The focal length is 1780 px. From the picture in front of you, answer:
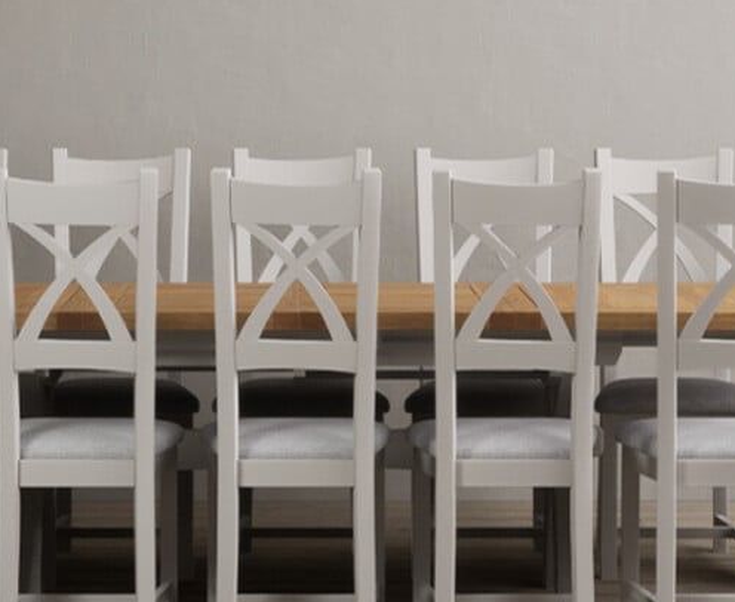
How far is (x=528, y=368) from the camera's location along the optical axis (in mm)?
4041

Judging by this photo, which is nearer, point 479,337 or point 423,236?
point 479,337

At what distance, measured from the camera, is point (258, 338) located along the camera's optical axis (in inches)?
161

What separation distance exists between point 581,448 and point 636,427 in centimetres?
26

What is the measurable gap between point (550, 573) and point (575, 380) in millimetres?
841

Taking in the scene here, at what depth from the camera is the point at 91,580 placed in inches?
196

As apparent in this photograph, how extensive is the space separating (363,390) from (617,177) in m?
1.68

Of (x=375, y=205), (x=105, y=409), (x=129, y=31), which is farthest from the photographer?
(x=129, y=31)

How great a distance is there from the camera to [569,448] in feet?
13.6

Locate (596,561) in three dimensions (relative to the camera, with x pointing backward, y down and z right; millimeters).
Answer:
(-5126, 751, 660)

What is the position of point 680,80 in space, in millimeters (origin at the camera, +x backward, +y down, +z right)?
(-6176, -754, 1075)

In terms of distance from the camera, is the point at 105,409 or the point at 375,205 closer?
the point at 375,205

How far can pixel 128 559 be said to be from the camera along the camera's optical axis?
5.25 metres

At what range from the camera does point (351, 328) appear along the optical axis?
168 inches

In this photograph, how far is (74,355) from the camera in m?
4.01

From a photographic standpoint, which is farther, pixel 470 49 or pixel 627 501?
pixel 470 49

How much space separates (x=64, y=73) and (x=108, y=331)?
2267 mm

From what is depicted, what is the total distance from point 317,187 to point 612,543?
152 centimetres

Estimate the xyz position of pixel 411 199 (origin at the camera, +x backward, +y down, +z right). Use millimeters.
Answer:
(-6133, -348, 149)

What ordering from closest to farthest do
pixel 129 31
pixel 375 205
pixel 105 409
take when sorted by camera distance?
pixel 375 205 < pixel 105 409 < pixel 129 31

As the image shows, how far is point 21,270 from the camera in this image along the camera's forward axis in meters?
6.11

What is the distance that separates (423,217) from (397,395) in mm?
1090

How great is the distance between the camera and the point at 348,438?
4133 mm
